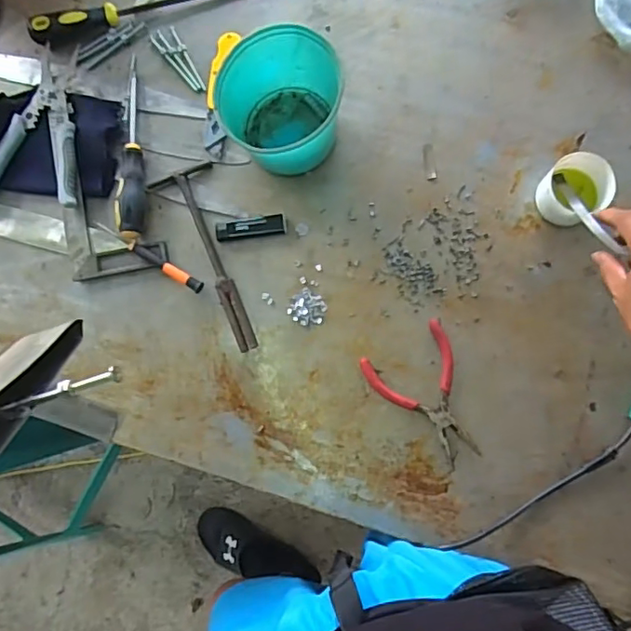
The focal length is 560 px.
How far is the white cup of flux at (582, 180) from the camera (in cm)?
60.3
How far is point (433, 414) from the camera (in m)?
0.603
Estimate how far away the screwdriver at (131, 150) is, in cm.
64.8
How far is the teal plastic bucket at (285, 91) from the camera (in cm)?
60.5
